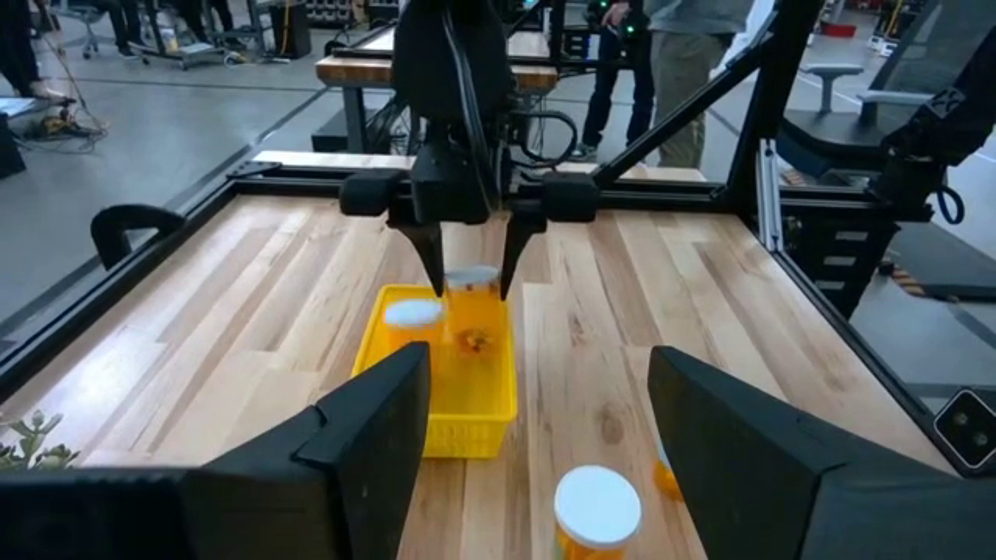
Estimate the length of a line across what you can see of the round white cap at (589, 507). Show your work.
True size ≈ 4.5 cm
Edges: (554, 507), (640, 507)
Size in the image = 640 - 554 = 86 px
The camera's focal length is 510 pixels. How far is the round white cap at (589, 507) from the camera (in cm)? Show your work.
Distance = focal length × true size / size in the image = 510 × 4.5 / 86 = 26.7 cm
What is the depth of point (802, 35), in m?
0.59
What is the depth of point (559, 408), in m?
0.41
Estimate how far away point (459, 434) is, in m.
0.34
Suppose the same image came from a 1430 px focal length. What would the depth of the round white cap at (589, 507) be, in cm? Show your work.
Distance = focal length × true size / size in the image = 1430 × 4.5 / 86 = 74.8 cm
